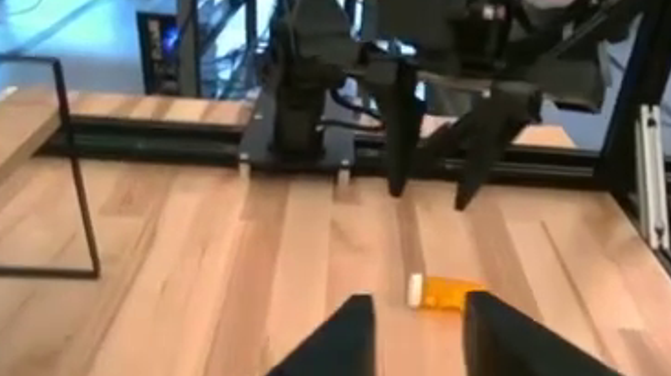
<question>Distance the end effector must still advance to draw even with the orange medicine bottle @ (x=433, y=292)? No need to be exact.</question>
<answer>13 in</answer>
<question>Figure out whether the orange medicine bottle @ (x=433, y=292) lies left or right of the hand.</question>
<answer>right</answer>
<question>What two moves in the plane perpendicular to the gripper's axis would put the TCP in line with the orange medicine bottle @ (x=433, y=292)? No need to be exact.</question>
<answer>right: 2 in, then down: 7 in</answer>
